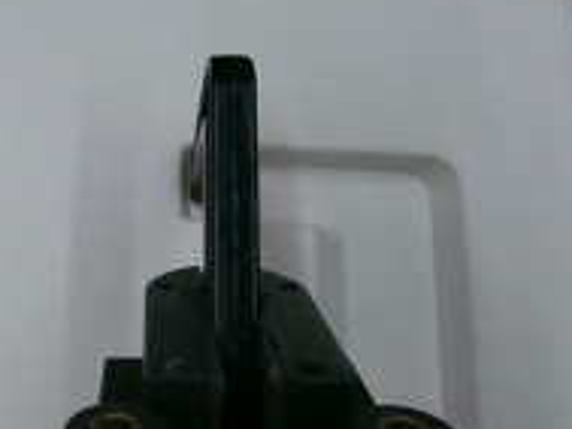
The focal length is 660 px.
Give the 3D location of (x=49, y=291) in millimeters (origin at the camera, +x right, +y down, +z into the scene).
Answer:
(-44, 14, 118)

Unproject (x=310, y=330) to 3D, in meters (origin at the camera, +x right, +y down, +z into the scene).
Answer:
(0.003, 0.015, 0.085)

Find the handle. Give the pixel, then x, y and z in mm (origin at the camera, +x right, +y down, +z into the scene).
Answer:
(231, 182), at (-8, -4, 95)

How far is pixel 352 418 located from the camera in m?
0.072

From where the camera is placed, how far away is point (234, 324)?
0.089 metres

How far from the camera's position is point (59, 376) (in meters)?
0.112

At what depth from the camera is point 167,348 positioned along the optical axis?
3.10 inches

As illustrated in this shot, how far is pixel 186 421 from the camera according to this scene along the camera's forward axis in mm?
72

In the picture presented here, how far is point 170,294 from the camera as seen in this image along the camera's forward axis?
93mm

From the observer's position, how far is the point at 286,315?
0.089 meters

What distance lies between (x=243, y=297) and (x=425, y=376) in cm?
6.7

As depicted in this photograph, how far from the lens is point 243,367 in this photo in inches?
3.41
